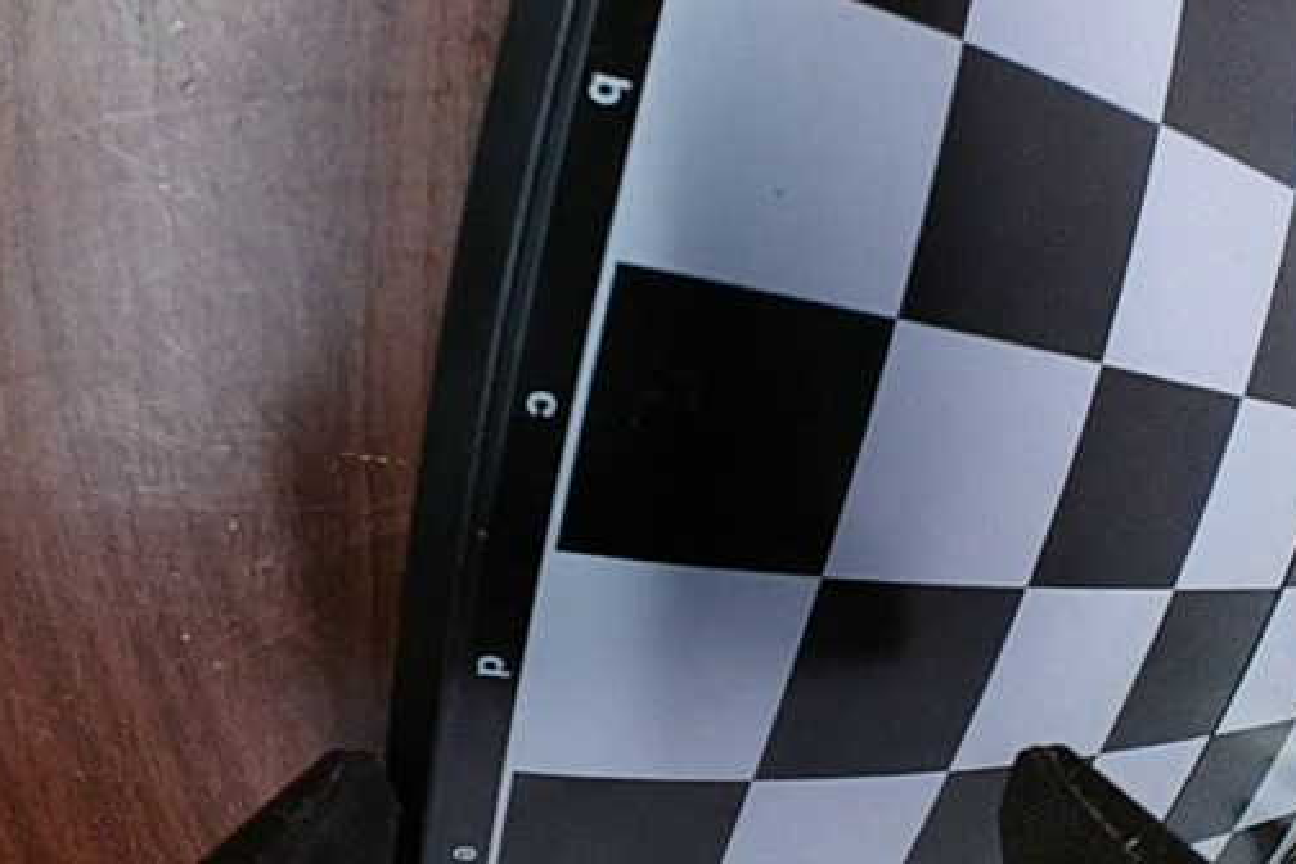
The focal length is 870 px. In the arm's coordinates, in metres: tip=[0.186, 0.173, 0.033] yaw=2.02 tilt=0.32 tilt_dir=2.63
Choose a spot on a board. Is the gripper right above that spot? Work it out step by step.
Board: at (978, 322)
Spot straight below the gripper: (678, 758)
Gap right in the image ≈ 0.036 m
Gap up in the image ≈ 0.055 m
Image right, in the arm's axes = (cos(yaw), sin(yaw)) = (cos(2.02), sin(2.02)) = (-0.434, 0.901)
Image up, in the arm's axes = (-sin(yaw), cos(yaw)) = (-0.901, -0.434)
Move = gap right × image right + gap up × image up = 0.036 × (-0.434, 0.901) + 0.055 × (-0.901, -0.434) = (-0.065, 0.009) m
New position = tip + move = (0.186, 0.173) + (-0.065, 0.009) = (0.121, 0.182) m
Distance to move = √((-0.065)² + 0.009²) = 0.066 m
Lined up (within 0.02 m)? 0.066 ≥ 0.02, so no
